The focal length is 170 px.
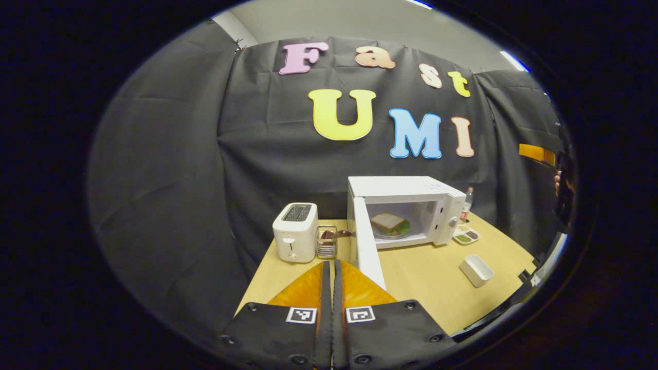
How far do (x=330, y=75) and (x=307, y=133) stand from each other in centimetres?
42.8

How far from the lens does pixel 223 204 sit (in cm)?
73.3

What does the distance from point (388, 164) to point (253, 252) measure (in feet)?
3.384

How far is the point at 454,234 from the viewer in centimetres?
59.9

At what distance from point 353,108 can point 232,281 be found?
131.3cm

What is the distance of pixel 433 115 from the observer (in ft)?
2.573

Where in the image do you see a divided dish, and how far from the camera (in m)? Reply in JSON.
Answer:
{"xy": [465, 236], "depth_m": 0.560}

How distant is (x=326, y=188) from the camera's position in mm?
828

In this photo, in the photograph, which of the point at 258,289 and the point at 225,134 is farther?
the point at 225,134

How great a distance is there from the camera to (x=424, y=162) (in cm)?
86.0

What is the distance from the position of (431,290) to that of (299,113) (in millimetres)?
995

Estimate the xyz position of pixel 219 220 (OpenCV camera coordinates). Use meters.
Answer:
(-0.563, 0.185, 0.685)

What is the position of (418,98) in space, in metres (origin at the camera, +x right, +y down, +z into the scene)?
(0.540, -0.624, 0.753)

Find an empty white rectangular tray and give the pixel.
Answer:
(476, 269)

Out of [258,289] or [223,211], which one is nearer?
[258,289]

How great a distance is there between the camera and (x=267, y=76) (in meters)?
0.657

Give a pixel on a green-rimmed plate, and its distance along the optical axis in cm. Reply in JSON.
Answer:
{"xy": [398, 229], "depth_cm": 64.6}

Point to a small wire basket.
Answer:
[326, 245]

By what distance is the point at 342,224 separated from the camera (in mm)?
814

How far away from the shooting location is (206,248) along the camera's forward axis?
1.857ft

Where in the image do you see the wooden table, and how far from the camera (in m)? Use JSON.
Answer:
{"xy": [426, 288], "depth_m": 0.356}

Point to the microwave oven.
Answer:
(406, 208)

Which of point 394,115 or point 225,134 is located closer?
point 225,134
